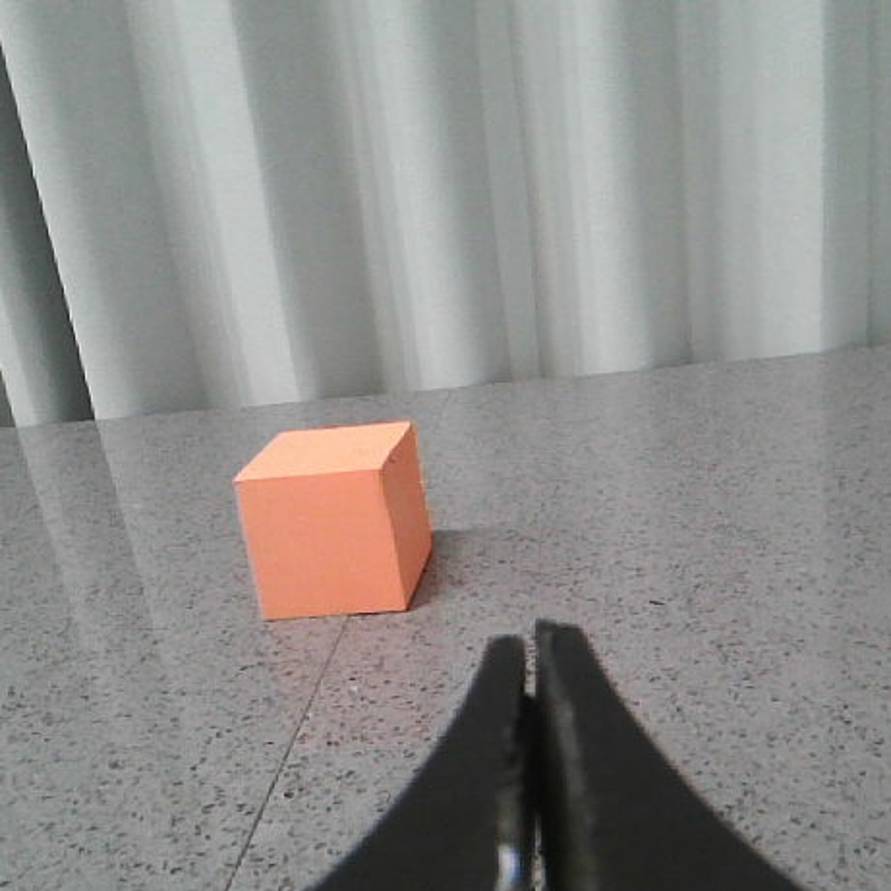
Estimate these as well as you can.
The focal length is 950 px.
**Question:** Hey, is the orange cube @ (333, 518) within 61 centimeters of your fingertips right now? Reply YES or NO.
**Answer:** YES

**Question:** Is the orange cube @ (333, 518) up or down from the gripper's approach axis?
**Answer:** down

